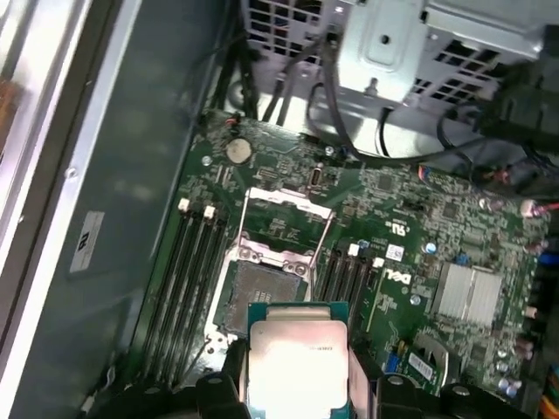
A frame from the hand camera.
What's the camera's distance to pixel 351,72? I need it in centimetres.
About 20.7 centimetres.
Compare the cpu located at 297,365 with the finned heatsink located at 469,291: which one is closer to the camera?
The cpu.
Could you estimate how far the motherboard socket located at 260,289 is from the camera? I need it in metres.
About 0.278 metres.
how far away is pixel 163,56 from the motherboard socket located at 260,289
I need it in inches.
About 7.0 inches.
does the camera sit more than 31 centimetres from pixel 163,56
No.
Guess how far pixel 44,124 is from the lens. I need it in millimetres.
About 305 millimetres.
